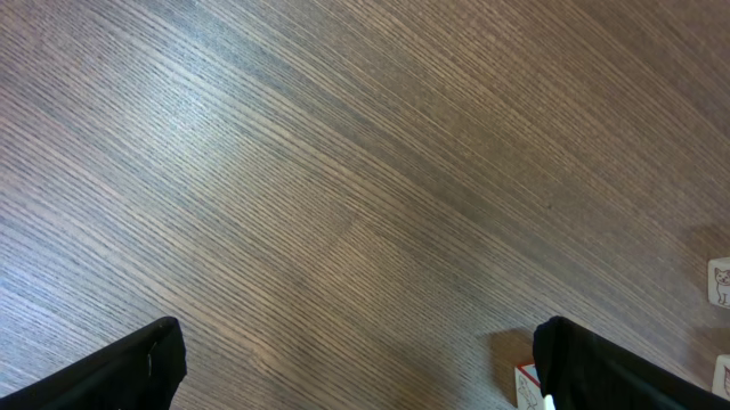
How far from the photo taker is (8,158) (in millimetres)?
178

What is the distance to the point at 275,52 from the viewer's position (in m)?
0.193

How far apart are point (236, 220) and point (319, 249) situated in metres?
0.047

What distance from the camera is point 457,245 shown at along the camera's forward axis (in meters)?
0.215

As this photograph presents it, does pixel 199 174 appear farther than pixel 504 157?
No

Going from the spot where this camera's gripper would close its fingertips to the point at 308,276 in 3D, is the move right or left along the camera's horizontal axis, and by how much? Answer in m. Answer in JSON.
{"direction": "left", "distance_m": 0.031}

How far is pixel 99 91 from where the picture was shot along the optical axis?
0.597 feet

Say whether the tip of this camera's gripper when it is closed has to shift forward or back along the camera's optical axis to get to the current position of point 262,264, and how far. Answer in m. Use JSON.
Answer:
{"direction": "forward", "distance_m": 0.104}

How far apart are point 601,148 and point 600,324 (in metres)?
0.110

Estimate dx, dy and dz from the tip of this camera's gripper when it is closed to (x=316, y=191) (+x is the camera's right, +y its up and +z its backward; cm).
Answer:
(-2.6, 4.1, -10.6)

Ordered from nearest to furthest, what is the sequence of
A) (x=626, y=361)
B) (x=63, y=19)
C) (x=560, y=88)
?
(x=626, y=361)
(x=63, y=19)
(x=560, y=88)

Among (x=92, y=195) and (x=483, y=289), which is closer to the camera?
(x=92, y=195)

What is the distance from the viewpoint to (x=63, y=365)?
0.616ft

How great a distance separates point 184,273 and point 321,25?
0.150m

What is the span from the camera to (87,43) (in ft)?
0.589

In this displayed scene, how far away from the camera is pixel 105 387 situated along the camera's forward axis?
0.067m

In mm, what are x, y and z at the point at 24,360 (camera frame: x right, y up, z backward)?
(-172, -78, -185)

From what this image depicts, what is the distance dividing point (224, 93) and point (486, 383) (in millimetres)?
224

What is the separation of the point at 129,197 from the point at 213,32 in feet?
0.311

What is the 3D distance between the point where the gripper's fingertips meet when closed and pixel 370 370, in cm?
13.2

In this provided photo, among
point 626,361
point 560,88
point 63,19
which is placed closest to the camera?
point 626,361

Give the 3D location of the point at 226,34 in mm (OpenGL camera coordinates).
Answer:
(-72, 88, -189)

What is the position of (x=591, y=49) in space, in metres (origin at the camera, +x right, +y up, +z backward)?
(0.134, 0.093, -0.218)

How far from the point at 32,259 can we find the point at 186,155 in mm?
91

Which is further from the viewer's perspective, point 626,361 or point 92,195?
point 92,195

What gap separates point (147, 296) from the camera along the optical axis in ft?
0.629

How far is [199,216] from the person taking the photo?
193 mm
